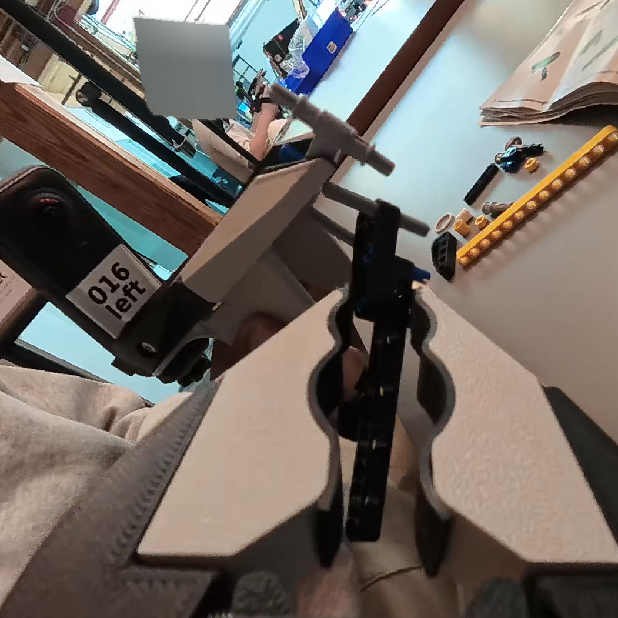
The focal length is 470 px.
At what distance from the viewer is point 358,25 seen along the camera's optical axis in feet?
6.44

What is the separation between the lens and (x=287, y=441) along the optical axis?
0.08 meters

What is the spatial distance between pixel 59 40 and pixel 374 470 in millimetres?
814

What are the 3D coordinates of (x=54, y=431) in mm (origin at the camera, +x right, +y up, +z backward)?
(-136, -69, -284)

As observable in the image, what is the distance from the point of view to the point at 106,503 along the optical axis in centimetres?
7.5

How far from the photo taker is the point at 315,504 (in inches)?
2.74

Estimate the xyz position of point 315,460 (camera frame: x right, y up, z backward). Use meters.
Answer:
(0.002, -0.025, -0.077)

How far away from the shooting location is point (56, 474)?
0.27 metres

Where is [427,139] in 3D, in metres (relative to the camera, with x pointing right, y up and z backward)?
(0.123, 0.169, -0.471)

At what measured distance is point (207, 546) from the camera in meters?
0.07

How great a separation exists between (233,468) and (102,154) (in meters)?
1.96

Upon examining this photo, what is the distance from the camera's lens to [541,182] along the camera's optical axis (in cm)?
23.9

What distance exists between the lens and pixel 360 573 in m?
0.21

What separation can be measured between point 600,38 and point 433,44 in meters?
0.50

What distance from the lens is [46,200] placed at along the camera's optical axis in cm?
24.0
